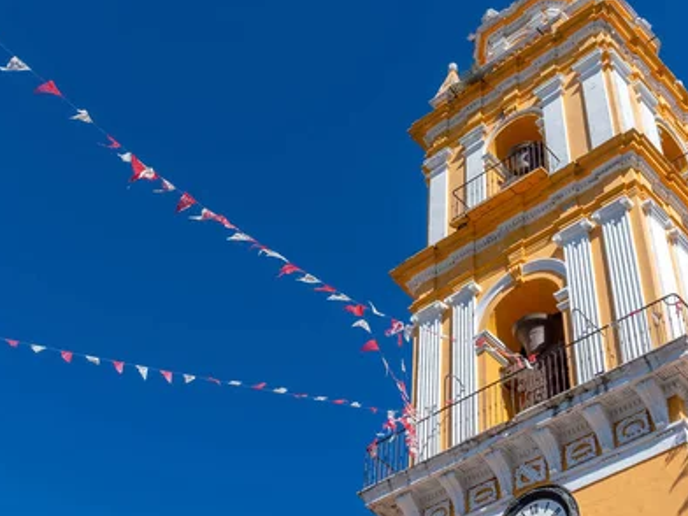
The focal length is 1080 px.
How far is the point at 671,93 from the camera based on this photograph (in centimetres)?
1808

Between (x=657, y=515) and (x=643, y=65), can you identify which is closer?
(x=657, y=515)

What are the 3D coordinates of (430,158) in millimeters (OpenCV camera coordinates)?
(1432, -1630, 17745)

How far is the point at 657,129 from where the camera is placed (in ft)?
54.8

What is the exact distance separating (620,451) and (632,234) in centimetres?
305

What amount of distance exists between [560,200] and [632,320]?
108 inches

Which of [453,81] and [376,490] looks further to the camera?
[453,81]

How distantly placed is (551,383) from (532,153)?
482 centimetres

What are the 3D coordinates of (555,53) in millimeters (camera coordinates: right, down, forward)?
(3369, -3253, 17139)

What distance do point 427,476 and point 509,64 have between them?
806cm

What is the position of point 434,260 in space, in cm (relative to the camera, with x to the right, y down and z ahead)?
(130, 4, 1547)

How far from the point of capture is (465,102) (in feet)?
59.3

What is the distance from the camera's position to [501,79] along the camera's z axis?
58.4ft

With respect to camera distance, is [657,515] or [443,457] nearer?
[657,515]

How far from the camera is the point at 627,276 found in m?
12.6

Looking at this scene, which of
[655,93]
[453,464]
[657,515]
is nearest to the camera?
[657,515]

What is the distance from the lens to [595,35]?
16.7 metres

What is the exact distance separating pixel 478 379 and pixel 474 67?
24.6 ft

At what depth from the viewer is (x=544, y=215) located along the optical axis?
47.4 feet

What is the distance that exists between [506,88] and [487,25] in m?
3.90

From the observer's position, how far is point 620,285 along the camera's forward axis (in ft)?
41.2

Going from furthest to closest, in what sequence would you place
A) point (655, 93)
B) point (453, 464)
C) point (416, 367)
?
1. point (655, 93)
2. point (416, 367)
3. point (453, 464)

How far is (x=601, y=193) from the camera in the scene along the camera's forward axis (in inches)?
545
